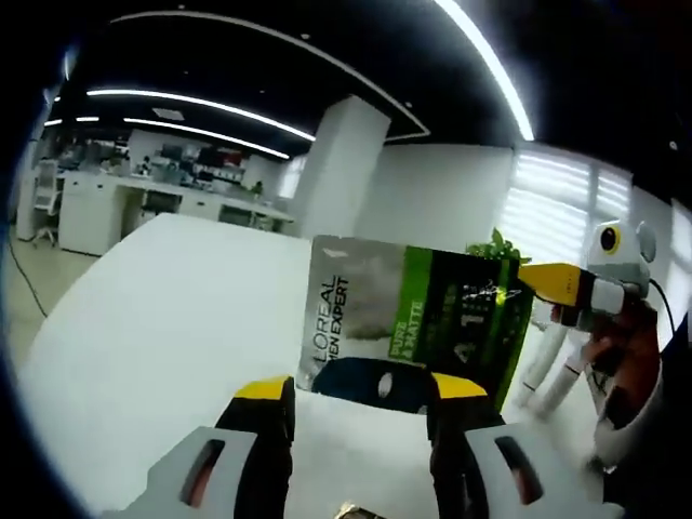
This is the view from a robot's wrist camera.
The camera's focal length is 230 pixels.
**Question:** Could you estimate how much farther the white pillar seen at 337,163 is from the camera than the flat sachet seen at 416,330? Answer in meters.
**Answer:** 2.44 m

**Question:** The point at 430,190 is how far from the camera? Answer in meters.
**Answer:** 2.95 m

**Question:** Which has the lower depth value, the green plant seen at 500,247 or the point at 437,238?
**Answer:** the green plant seen at 500,247

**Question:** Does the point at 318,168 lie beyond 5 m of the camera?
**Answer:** nope

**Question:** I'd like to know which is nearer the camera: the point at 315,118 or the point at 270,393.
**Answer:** the point at 270,393

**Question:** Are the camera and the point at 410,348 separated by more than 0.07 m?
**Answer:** yep

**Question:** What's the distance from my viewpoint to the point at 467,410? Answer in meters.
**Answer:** 0.07 m

